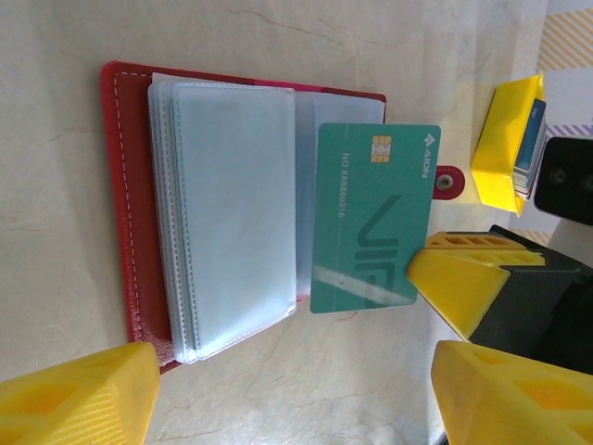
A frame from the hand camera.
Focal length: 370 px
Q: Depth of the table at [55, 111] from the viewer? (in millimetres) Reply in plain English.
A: From the viewpoint of this photo, the table at [55, 111] is 95 millimetres away.
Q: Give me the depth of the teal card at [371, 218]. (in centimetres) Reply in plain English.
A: In camera coordinates, the teal card at [371, 218] has a depth of 15.9 centimetres.
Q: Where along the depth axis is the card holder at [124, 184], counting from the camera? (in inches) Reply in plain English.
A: The card holder at [124, 184] has a depth from the camera of 4.3 inches.
